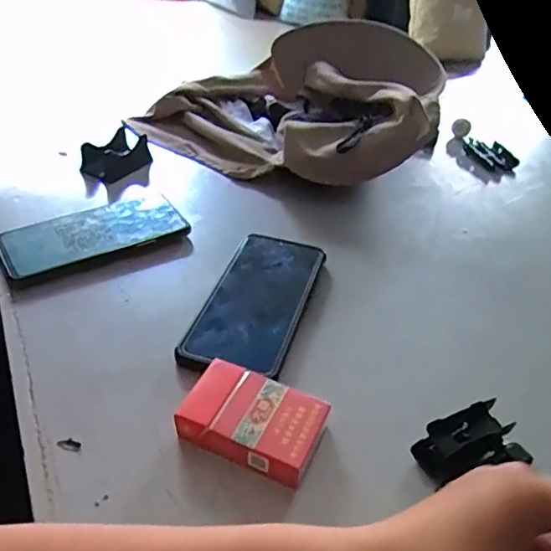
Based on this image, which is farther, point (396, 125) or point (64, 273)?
point (396, 125)

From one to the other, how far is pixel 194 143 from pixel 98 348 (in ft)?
1.108

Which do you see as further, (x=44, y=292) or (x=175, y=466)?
(x=44, y=292)

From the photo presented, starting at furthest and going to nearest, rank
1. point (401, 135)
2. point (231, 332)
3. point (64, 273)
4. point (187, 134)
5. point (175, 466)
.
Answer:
point (187, 134), point (401, 135), point (64, 273), point (231, 332), point (175, 466)

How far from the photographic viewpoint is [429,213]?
604 mm

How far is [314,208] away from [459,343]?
20.3 cm

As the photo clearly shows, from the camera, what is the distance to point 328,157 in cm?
59.0

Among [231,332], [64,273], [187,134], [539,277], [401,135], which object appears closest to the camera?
[231,332]

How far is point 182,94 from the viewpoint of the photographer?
72.8 cm

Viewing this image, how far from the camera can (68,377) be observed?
0.404 metres

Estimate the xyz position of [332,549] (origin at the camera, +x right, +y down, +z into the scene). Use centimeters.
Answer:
(2.2, 10.6, 21.8)

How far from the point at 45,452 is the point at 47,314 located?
12.8 centimetres

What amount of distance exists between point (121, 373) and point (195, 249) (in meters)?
0.158

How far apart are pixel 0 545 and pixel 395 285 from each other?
37.5cm

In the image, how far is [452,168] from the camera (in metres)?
0.698

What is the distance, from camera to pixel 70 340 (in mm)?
433

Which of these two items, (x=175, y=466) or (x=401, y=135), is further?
(x=401, y=135)

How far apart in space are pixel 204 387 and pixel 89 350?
4.18 inches

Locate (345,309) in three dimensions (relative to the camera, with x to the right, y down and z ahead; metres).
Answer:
(0.059, 0.029, 0.478)

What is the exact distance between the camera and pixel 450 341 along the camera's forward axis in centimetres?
47.4

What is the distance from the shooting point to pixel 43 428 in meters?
0.372

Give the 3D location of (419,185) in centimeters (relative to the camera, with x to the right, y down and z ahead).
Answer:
(16.6, -10.4, 65.1)

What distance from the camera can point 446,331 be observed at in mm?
480
